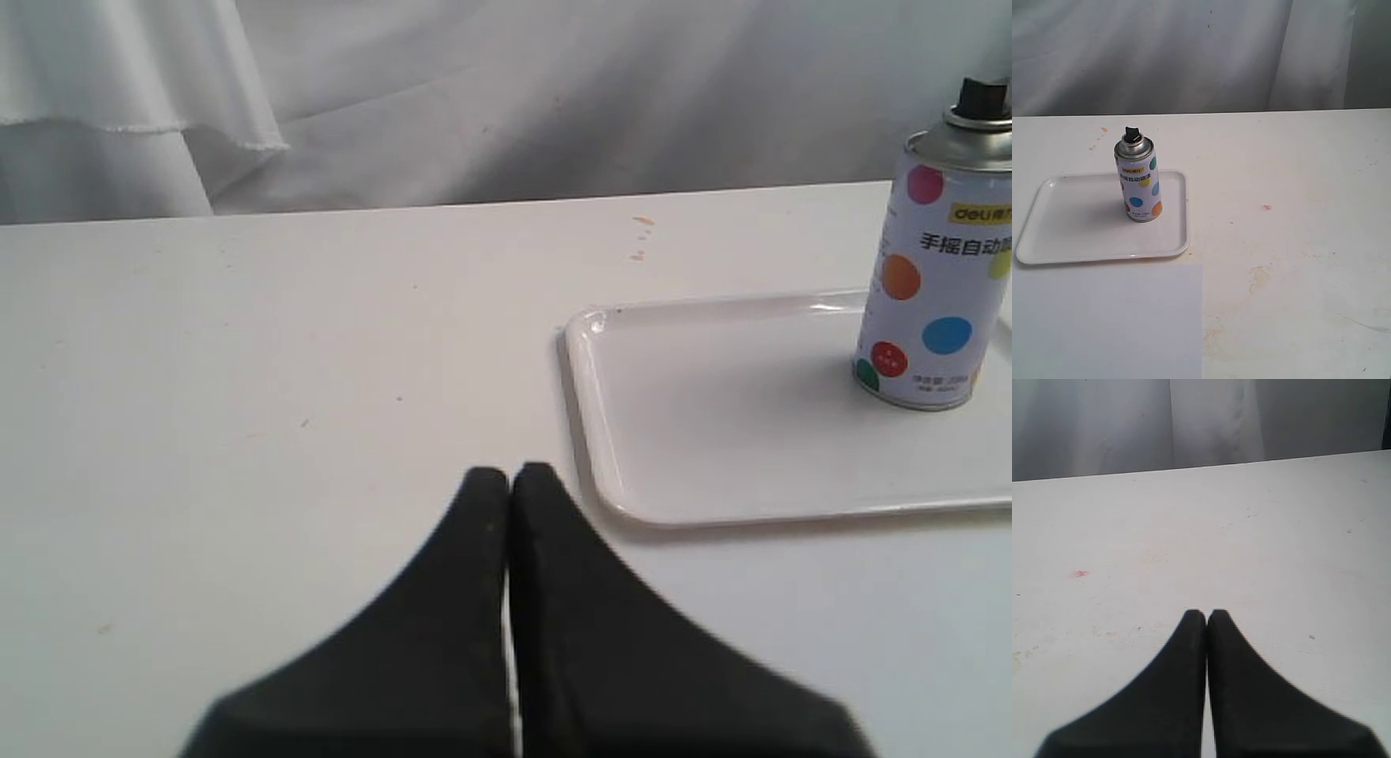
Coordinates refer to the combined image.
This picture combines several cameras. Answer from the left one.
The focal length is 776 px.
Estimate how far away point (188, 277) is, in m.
0.610
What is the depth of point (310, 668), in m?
0.063
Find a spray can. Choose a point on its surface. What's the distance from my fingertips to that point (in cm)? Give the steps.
Where the fingertips would meet: at (512, 551), depth ≈ 12.0 cm
Spray can: at (937, 268), depth ≈ 38.0 cm
Ahead = object depth - fingertip depth = 38.0 - 12.0 = 26.0 cm
Right of the fingertips ≈ 20.8 cm
Down from the fingertips ≈ -6.9 cm
Total distance = sqrt(ahead^2 + right^2 + down^2) = sqrt(26.0^2 + 20.8^2 + (-6.9)^2) = 34.0 cm
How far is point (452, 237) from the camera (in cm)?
64.5
